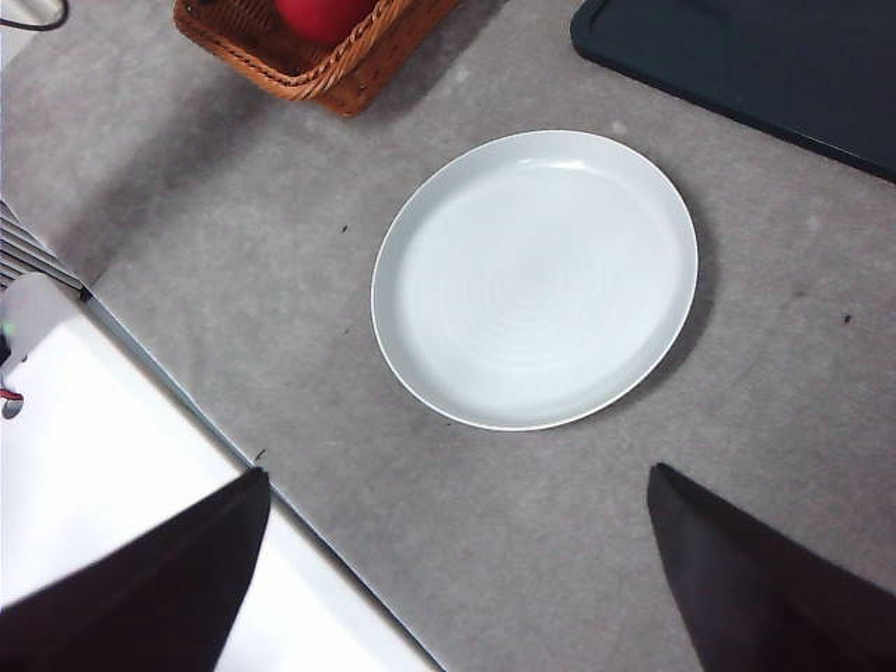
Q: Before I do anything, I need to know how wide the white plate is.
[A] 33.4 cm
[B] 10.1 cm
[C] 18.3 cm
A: C
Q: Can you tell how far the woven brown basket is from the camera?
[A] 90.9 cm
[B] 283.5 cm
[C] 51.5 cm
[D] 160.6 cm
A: C
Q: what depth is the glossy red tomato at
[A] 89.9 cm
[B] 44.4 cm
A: B
